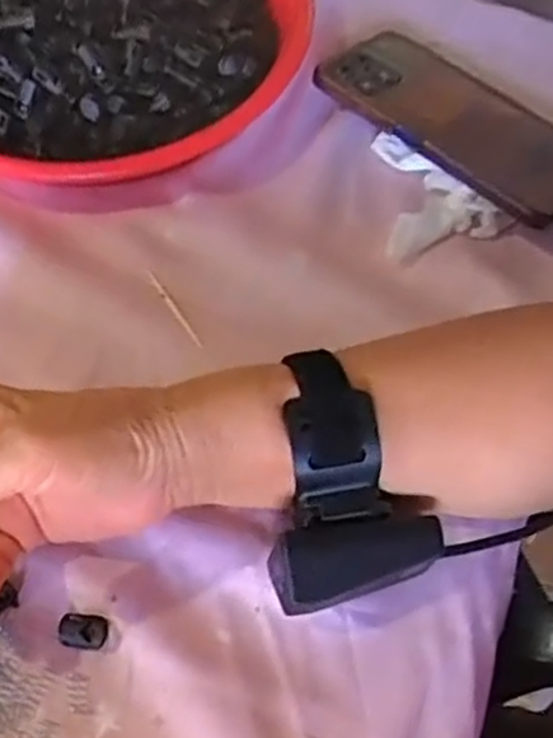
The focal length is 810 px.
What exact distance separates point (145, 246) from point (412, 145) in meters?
0.16

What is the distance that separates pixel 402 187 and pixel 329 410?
0.19 meters

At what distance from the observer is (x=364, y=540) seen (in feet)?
1.08

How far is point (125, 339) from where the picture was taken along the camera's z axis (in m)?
0.41

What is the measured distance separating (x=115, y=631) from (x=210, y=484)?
0.257ft

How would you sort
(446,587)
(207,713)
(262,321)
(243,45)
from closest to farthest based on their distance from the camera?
(207,713), (446,587), (262,321), (243,45)

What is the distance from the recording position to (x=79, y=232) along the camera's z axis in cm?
44.0

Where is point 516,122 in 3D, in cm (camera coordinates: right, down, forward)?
(13.1, -13.4, 48.1)

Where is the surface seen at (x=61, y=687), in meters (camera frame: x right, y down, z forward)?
(-0.091, 0.135, 0.325)

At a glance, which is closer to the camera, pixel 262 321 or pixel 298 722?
pixel 298 722

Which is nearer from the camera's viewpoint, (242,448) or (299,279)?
(242,448)

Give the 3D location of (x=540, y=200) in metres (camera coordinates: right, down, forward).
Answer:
(0.137, -0.086, 0.453)

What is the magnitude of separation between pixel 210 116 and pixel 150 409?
220 millimetres

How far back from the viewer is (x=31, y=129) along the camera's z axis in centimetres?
44.5

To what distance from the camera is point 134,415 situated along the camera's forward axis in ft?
1.01

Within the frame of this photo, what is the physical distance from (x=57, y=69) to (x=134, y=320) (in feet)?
0.50

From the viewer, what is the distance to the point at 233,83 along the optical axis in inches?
18.67

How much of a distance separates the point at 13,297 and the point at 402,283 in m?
0.20

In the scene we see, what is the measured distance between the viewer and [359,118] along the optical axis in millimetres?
481

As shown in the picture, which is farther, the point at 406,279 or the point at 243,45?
the point at 243,45

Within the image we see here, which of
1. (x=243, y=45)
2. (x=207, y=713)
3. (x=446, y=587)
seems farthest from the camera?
(x=243, y=45)

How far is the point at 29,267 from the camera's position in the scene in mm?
423

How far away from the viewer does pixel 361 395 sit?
1.089 ft
